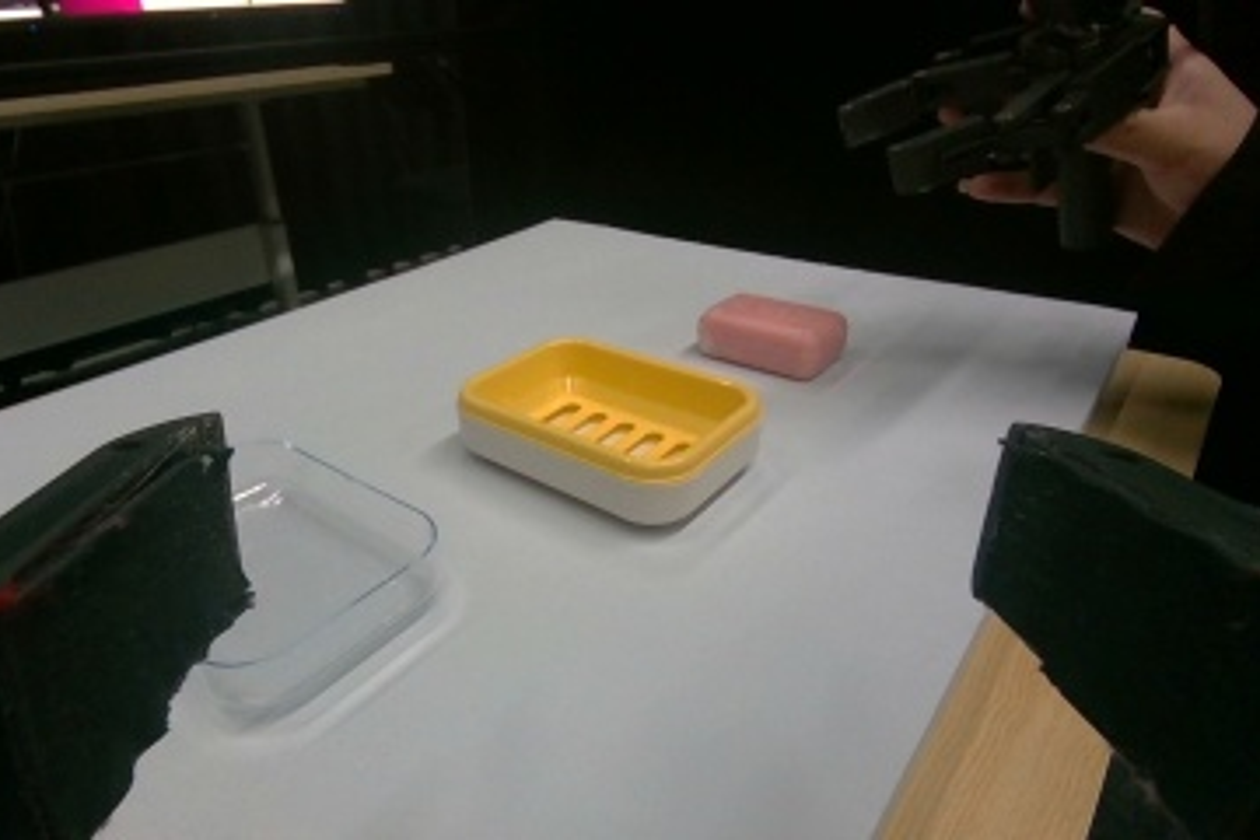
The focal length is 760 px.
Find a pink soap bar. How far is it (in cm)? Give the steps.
Pixel: (778, 337)
Opposite edges: (703, 321), (843, 351)
Span in the image = √((843 - 703)² + (351 - 321)²) = 143 px
Real span ≈ 8.3 cm
Distance from the camera = focal length · real span / span in the image = 760 · 8.3 / 143 = 44.1 cm
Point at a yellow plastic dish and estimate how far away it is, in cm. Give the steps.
Pixel: (614, 425)
Opposite edges: (471, 381), (740, 470)
Span in the image = √((740 - 471)² + (470 - 381)²) = 283 px
Real span ≈ 13.6 cm
Distance from the camera = focal length · real span / span in the image = 760 · 13.6 / 283 = 36.5 cm
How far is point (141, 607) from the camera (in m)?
0.07
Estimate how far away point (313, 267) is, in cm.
215.0
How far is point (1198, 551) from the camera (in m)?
0.06
